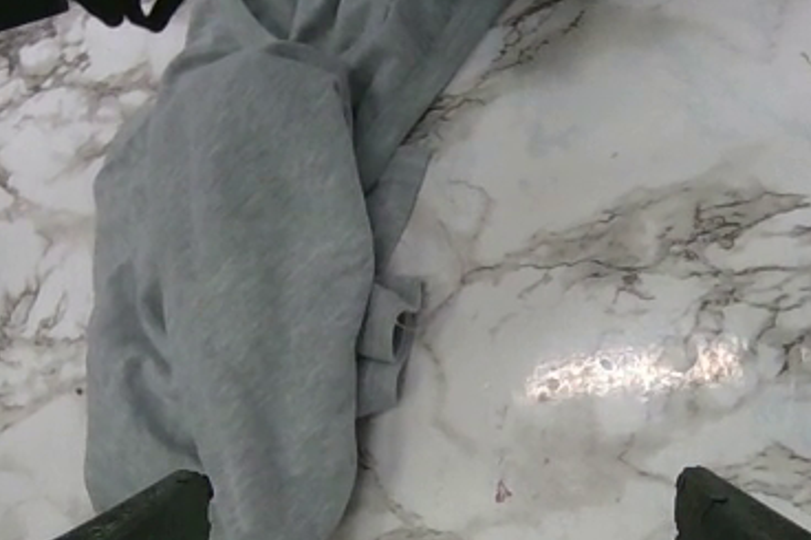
<question>Looking at the image, how far left or right of the fingertips is the grey fabric at (x=254, y=203) in centimeters? Positive means right.</question>
<answer>-8.0</answer>
